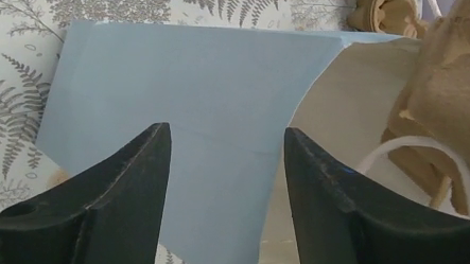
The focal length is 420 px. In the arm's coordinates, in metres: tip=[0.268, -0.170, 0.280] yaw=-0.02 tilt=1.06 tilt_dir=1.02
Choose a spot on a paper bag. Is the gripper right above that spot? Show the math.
Paper bag: pixel (229, 87)
Spot straight below the gripper: (20, 101)
Gap right in the picture ≈ 0.022 m
Gap up in the picture ≈ 0.016 m
Picture right, in the arm's axes = (cos(yaw), sin(yaw)) = (cos(-0.02), sin(-0.02)) = (1.000, -0.020)
Picture up, in the arm's axes = (-sin(yaw), cos(yaw)) = (0.020, 1.000)
Move = gap right × picture right + gap up × picture up = 0.022 × (1.000, -0.020) + 0.016 × (0.020, 1.000) = (0.022, 0.016) m
Target = tip + move = (0.268, -0.170) + (0.022, 0.016) = (0.290, -0.154) m
Distance to move = √(0.022² + 0.016²) = 0.027 m
Lined up (within 0.02 m)? 0.027 ≥ 0.02, so no
